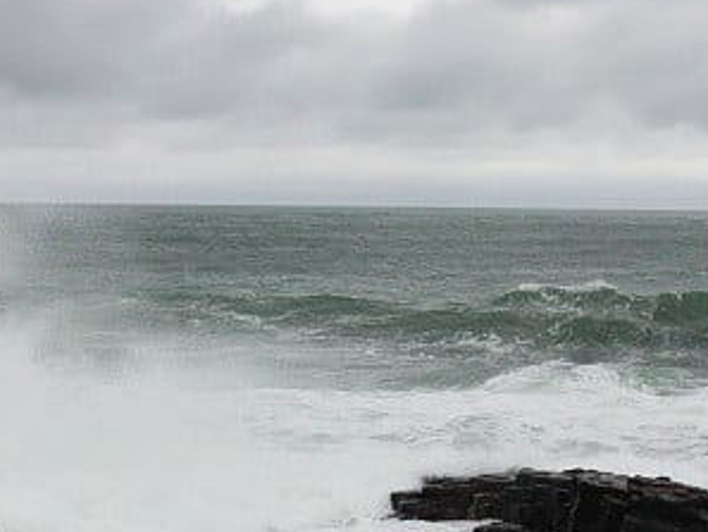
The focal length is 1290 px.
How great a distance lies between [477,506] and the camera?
16.3 meters

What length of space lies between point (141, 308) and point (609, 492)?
91.5 feet

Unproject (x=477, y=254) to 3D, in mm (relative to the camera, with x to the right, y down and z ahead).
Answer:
(7580, -697, 79705)

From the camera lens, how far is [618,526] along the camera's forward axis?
1474cm

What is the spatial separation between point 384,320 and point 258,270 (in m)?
20.8

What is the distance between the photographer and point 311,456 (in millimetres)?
19767

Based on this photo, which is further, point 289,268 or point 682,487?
point 289,268

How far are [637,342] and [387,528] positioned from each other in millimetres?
22433

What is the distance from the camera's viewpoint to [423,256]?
253ft

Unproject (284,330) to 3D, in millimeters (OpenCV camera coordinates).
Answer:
(-2062, 1924, 38293)

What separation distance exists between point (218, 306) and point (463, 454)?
2457cm

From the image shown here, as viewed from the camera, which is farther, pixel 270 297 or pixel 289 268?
pixel 289 268

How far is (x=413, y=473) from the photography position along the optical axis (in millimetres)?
18330

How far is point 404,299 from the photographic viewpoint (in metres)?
48.1

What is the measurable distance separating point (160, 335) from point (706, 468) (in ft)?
62.9

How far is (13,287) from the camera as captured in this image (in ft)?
148

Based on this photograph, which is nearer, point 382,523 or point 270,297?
point 382,523

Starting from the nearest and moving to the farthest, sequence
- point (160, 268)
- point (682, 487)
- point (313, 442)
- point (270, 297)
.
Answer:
1. point (682, 487)
2. point (313, 442)
3. point (270, 297)
4. point (160, 268)

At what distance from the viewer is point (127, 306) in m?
42.0

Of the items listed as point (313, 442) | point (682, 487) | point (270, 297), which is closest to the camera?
point (682, 487)

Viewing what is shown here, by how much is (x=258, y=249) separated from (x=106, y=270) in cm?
2215

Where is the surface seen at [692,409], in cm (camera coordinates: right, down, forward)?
(667, 283, 2567)

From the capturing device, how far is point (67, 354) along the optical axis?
97.9 ft
